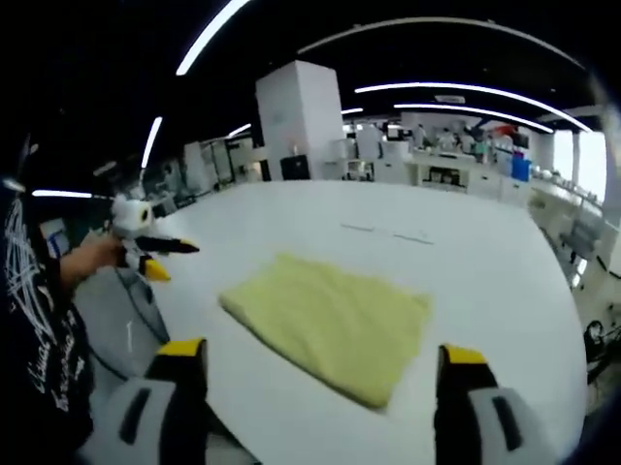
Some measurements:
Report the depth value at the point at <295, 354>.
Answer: Approximately 272 mm.
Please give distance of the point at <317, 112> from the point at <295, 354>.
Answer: Approximately 3342 mm.
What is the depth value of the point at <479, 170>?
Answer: Approximately 1576 mm.
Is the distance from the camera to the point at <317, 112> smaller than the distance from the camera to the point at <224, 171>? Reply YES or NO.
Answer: YES.
